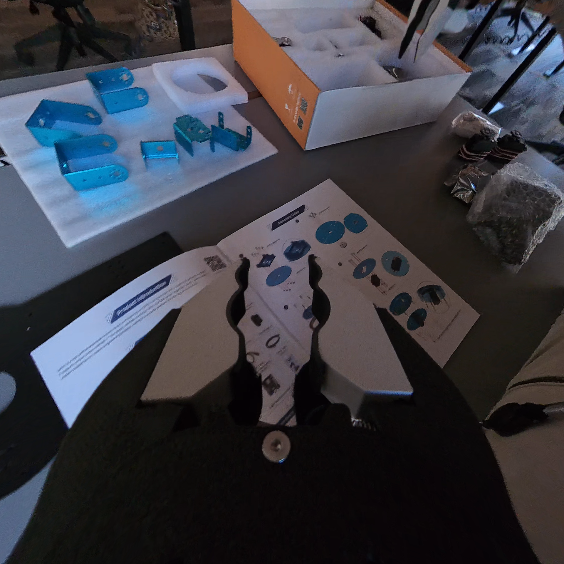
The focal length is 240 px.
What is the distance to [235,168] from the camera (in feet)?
1.15

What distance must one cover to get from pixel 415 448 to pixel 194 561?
4.7 cm

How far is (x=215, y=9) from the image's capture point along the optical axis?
2140 mm

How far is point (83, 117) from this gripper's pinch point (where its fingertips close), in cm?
39.6

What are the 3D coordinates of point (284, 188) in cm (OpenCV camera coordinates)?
(0.4, -13.8, 35.1)

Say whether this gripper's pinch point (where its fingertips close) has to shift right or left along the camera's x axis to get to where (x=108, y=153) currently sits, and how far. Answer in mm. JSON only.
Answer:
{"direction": "left", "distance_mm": 236}

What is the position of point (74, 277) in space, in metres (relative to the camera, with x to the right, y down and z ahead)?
(-0.222, -0.005, 0.254)

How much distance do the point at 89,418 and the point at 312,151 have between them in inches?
16.94

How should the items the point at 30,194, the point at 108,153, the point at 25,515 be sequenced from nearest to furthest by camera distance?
the point at 25,515 < the point at 30,194 < the point at 108,153

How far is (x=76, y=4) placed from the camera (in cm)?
125.4

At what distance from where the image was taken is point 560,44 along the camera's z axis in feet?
9.77

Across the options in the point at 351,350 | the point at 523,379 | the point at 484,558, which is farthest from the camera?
the point at 523,379

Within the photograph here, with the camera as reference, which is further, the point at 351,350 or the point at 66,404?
the point at 66,404

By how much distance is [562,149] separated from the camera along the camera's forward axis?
1.72 metres

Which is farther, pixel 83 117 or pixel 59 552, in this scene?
pixel 83 117

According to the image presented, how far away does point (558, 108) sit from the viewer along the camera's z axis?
2.33m

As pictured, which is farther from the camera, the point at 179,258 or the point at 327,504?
the point at 179,258

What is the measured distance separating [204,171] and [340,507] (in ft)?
1.23

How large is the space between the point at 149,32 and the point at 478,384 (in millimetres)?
2070

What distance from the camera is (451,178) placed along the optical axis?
0.40 m

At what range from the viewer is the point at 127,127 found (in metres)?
0.35

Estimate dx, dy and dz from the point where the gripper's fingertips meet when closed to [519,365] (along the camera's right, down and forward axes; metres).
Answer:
(0.290, 0.116, 0.136)

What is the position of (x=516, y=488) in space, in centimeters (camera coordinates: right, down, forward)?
(18.4, 16.2, 18.5)

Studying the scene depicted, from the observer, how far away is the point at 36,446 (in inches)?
7.63

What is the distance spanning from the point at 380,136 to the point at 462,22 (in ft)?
0.58

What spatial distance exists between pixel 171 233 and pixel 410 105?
1.491 feet

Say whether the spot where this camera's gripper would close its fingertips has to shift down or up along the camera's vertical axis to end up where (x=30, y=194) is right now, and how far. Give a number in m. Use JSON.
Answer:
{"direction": "up", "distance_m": 0.091}
